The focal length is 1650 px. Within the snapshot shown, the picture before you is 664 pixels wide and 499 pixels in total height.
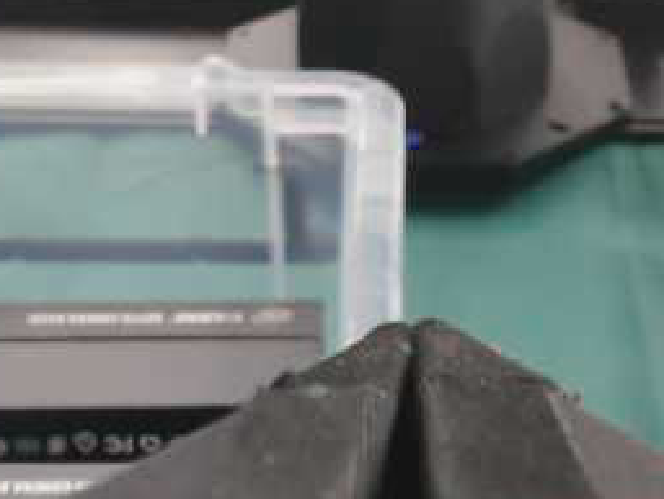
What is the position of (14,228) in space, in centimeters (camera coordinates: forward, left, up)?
(53.6, 10.2, 0.7)

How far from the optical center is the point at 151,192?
532 millimetres

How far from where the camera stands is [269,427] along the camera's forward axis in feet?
0.422

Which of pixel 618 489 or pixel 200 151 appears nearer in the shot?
pixel 618 489

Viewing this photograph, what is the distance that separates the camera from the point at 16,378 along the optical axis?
44.6cm

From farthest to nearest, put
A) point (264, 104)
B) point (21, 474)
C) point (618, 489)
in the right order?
point (264, 104), point (21, 474), point (618, 489)

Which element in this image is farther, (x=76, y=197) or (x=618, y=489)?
(x=76, y=197)

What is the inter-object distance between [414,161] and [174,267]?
19.6 centimetres

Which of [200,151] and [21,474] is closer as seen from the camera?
[21,474]

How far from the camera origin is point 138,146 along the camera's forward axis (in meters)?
0.524

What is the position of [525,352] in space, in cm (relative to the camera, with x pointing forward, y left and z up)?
(64.3, -7.6, -4.0)

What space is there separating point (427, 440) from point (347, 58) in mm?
615

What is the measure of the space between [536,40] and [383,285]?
36.9 centimetres

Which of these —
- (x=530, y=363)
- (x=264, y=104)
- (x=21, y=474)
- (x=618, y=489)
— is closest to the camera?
(x=618, y=489)

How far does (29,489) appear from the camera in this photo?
406 millimetres

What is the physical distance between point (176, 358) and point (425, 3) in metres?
0.305

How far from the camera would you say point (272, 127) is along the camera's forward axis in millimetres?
511

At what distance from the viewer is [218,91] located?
50.7 cm

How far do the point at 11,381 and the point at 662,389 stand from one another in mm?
280

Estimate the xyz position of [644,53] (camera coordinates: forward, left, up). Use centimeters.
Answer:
(83.6, -15.9, 10.0)

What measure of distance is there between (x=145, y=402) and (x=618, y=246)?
318 millimetres

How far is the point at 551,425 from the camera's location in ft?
0.421

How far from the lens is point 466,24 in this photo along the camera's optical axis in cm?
71.7
